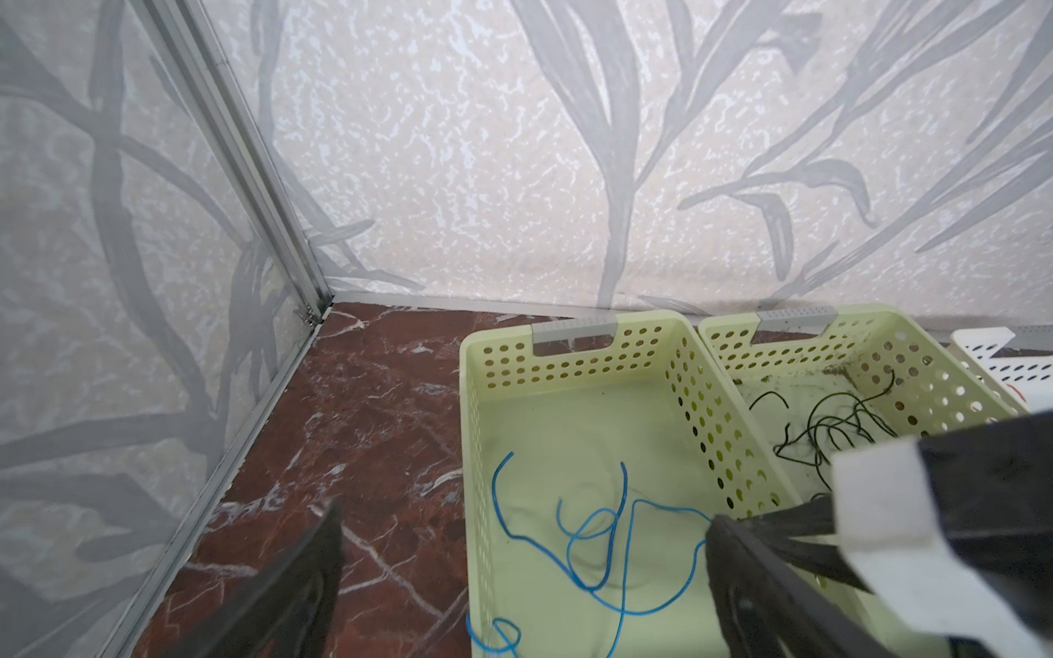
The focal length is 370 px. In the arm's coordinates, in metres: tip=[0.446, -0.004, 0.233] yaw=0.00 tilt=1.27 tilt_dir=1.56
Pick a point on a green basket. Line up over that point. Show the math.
Green basket: at (641, 403)
Spot straight below the gripper: (514, 655)
Error right in the image ~ 0.125 m
Error up in the image ~ 0.183 m
Image right, in the arm's axes = (cos(yaw), sin(yaw)) = (cos(0.00), sin(0.00)) = (1.000, 0.000)
Image up, in the arm's axes = (-sin(yaw), cos(yaw)) = (0.000, 1.000)
Move = error right * image right + error up * image up = 0.125 * (1.000, 0.000) + 0.183 * (0.000, 1.000) = (0.125, 0.183) m
Goal = tip + move = (0.446, -0.004) + (0.125, 0.183) = (0.571, 0.179) m
Distance to move = sqrt(0.125**2 + 0.183**2) = 0.222 m
Lined up before the move (within 0.02 m)? 0.222 >= 0.02, so no
